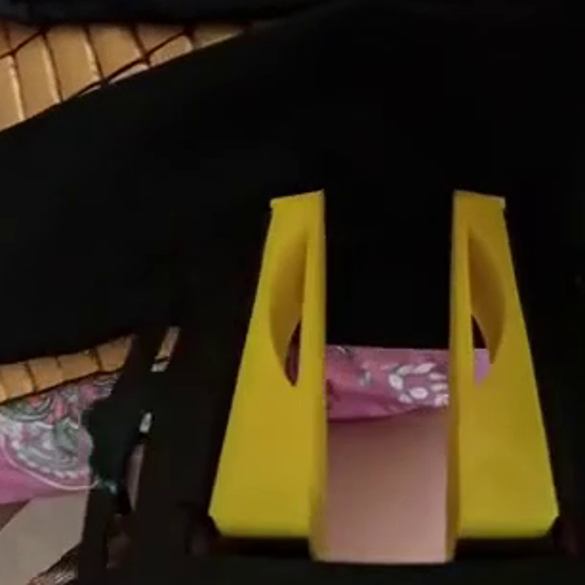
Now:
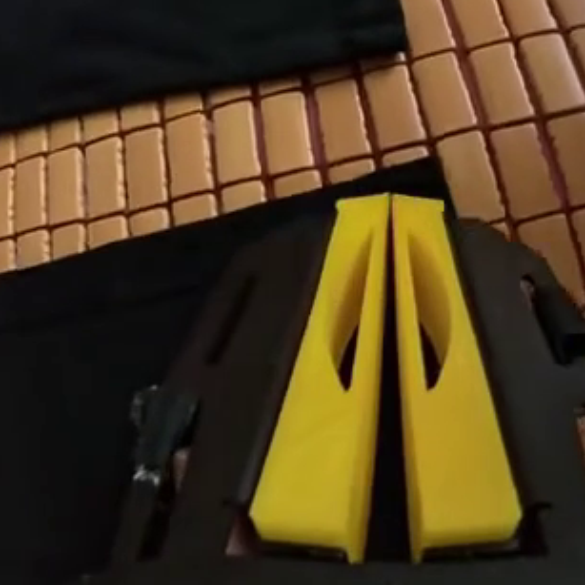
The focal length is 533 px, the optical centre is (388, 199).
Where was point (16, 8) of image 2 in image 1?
out of view
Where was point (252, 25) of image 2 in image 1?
out of view
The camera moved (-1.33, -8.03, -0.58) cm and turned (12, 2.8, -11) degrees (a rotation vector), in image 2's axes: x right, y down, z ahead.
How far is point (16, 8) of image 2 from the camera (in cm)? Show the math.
Same point in image 1: out of view, so can't triangulate
Estimated depth ≈ 28.1 cm
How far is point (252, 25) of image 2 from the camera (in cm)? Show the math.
Same point in image 1: out of view, so can't triangulate
Estimated depth ≈ 25.4 cm
